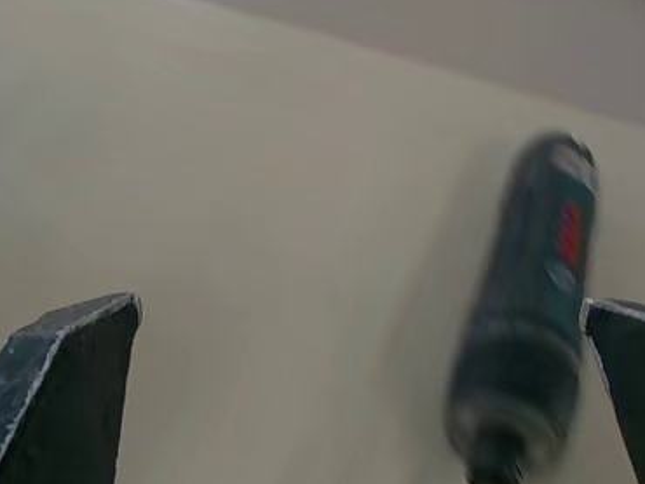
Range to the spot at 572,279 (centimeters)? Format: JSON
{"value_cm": 22.6}
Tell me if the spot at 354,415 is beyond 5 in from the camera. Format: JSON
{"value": true}
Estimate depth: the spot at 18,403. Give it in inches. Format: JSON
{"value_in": 2.6}
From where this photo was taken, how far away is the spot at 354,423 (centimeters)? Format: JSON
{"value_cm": 20.0}
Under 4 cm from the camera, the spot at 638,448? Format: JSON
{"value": false}
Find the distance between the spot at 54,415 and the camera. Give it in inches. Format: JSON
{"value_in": 2.8}
